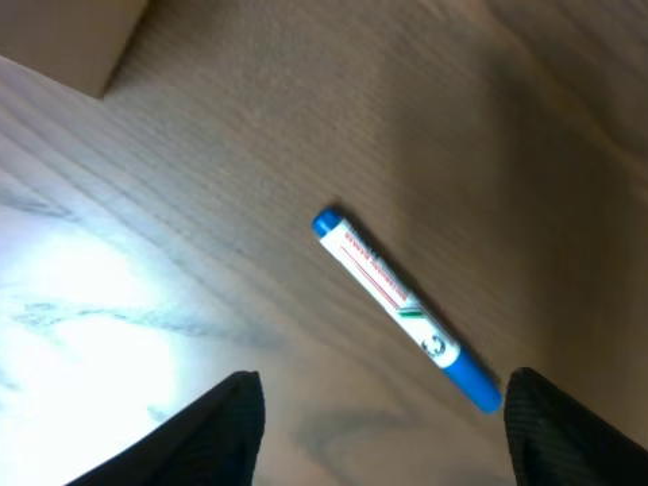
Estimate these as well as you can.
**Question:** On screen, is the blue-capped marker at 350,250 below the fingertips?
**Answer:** No.

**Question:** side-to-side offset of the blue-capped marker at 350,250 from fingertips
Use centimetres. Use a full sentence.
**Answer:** With respect to the gripper tips, the lateral displacement of the blue-capped marker at 350,250 is 1.5 cm to the left.

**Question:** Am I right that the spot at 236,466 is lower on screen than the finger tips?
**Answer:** Yes.

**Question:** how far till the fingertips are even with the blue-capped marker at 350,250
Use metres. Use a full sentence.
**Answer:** The forward offset of the blue-capped marker at 350,250 from the gripper's fingertips along the approach axis is 0.115 m.

